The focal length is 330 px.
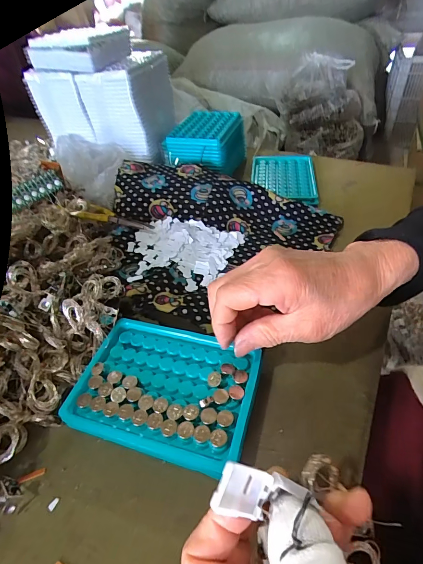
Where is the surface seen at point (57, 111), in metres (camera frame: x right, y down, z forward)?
(-0.234, -0.259, 0.501)

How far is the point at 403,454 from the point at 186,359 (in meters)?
0.214

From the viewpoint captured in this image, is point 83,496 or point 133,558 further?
point 83,496

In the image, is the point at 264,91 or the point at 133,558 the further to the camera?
the point at 264,91

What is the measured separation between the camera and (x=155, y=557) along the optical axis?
0.197 m

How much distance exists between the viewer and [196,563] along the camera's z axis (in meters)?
0.139

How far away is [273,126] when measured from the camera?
1.779 m

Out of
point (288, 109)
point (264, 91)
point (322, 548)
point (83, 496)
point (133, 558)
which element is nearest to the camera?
point (322, 548)

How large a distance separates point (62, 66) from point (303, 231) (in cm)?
40.3

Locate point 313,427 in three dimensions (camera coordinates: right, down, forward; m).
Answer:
(0.076, 0.109, 0.246)

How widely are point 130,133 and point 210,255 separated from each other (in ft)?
0.813

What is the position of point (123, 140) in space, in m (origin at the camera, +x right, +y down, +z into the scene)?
(-0.134, -0.216, 0.501)

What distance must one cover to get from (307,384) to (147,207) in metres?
0.290

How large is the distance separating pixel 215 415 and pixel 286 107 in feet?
5.433

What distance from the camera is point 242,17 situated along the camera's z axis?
7.443 feet

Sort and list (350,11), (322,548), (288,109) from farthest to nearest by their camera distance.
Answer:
(350,11) → (288,109) → (322,548)

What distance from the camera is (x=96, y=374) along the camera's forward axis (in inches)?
10.23

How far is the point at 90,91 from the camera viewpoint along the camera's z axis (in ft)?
1.522

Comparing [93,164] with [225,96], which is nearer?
[93,164]

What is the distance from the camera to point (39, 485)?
0.750 ft

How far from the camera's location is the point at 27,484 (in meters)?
0.229

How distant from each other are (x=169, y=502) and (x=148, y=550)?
27 millimetres

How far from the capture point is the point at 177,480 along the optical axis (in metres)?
0.223
